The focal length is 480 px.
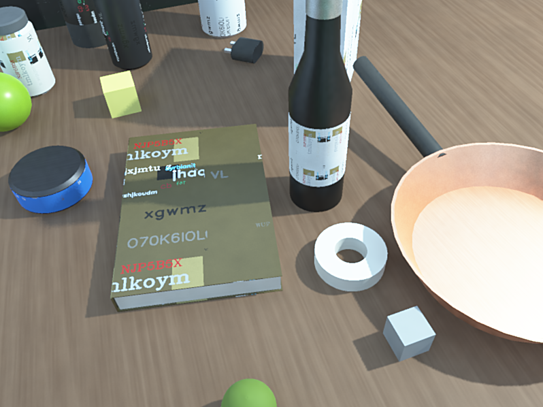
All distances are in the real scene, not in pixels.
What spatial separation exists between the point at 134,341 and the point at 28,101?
0.38 m

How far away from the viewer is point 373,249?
1.549ft

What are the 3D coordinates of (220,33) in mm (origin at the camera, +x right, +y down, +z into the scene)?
(-84, -279, 794)

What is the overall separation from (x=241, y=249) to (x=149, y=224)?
0.336ft

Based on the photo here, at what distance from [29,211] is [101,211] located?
0.08 m

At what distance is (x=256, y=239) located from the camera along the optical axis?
18.83 inches

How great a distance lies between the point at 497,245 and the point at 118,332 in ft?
1.24

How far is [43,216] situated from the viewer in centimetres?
54.4

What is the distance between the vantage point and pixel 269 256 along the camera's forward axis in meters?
0.46

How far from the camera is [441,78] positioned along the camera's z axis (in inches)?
27.59

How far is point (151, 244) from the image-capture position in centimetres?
47.8

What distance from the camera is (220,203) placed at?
1.685 feet

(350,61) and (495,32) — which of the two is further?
(495,32)

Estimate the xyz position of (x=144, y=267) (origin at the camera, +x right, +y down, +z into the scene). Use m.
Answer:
(-0.121, 0.061, 0.460)

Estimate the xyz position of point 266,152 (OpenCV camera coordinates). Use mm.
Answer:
(-6, -64, 605)

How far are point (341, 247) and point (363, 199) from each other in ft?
0.26

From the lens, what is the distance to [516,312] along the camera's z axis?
43.7 centimetres

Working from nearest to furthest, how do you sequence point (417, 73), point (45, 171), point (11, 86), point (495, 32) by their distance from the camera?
point (45, 171) < point (11, 86) < point (417, 73) < point (495, 32)

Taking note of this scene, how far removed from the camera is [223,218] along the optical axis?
49.9 centimetres

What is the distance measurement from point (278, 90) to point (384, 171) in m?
0.21

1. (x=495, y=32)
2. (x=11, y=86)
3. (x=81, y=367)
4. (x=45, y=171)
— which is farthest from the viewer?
(x=495, y=32)
